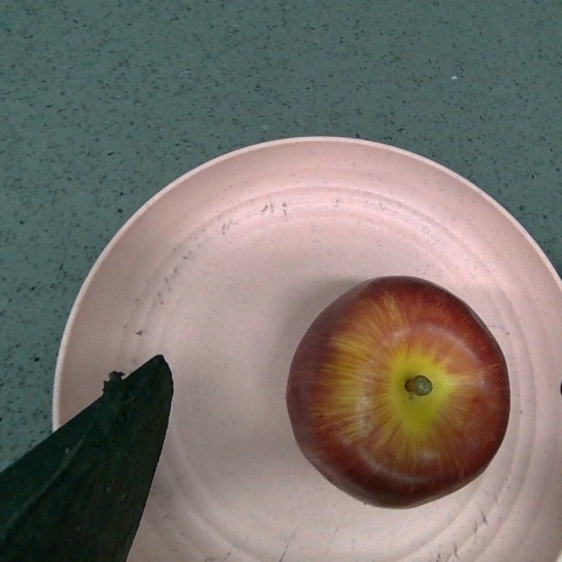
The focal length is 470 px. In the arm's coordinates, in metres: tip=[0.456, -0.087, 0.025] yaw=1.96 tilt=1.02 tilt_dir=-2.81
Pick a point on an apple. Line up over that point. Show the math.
Apple: pixel (401, 392)
Going straight down, the gripper lands at: (335, 419)
Error right in the picture: about 0.021 m
Error up in the picture: about 0.009 m
Picture right, in the arm's axes = (cos(yaw), sin(yaw)) = (cos(1.96), sin(1.96)) = (-0.379, 0.925)
Picture up, in the arm's axes = (-sin(yaw), cos(yaw)) = (-0.925, -0.379)
Move = error right * picture right + error up * picture up = 0.021 * (-0.379, 0.925) + 0.009 * (-0.925, -0.379) = (-0.016, 0.016) m
Target = tip + move = (0.456, -0.087) + (-0.016, 0.016) = (0.440, -0.071) m
Distance to move = sqrt((-0.016)^2 + 0.016^2) = 0.023 m
Lined up before moving (within 0.02 m)? 0.023 >= 0.02, so no
